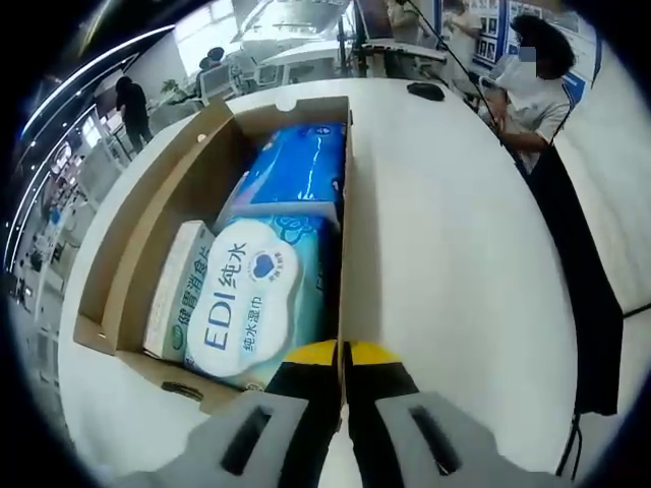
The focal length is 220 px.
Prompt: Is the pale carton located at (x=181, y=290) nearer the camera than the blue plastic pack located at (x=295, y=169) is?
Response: yes

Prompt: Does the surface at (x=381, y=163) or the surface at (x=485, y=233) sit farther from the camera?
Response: surface at (x=381, y=163)

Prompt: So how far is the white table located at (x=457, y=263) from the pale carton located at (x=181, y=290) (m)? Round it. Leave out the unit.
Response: 0.24

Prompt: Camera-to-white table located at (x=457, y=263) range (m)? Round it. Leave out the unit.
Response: 0.19

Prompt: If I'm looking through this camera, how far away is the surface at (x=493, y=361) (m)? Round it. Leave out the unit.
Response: 0.13

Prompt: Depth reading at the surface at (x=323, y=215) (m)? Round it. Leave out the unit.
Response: 0.16

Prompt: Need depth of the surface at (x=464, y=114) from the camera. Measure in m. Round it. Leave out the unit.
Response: 0.36

